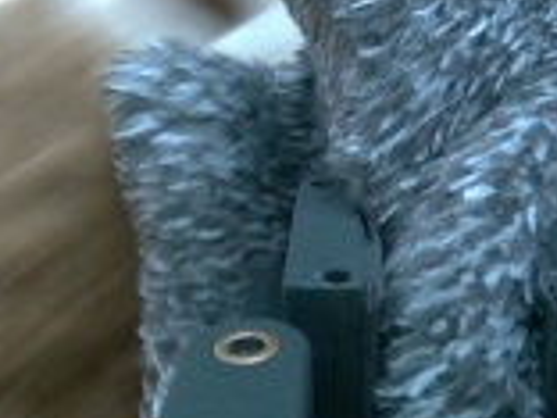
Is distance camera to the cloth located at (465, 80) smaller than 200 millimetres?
yep
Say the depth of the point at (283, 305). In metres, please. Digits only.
0.085
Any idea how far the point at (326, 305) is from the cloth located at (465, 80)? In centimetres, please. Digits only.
3.5
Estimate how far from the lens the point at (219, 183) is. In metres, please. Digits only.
0.123
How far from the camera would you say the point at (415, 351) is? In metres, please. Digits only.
0.086
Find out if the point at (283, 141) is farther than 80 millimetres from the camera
yep
